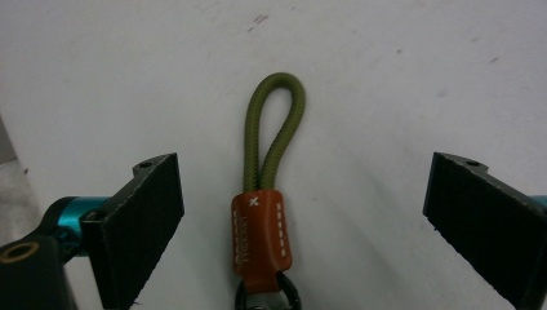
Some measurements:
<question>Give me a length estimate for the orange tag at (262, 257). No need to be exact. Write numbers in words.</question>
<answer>Forty millimetres</answer>
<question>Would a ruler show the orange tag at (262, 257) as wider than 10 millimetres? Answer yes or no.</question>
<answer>Yes</answer>
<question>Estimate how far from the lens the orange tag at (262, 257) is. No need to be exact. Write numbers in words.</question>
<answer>One hundred ten millimetres</answer>
